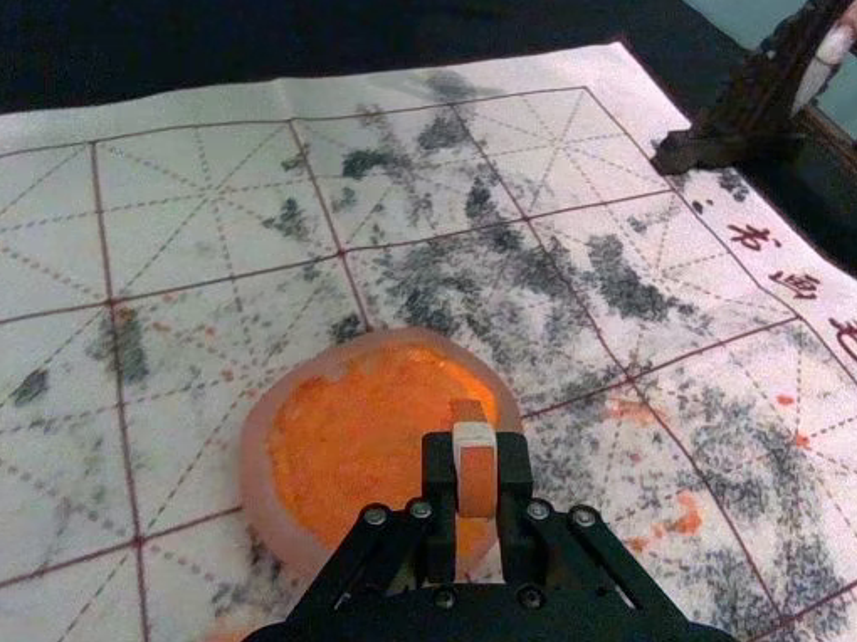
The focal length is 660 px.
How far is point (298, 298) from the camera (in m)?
0.289
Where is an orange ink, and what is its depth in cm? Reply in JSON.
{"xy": [355, 444], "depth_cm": 23.3}
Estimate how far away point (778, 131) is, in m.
0.384
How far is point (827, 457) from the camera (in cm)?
26.9
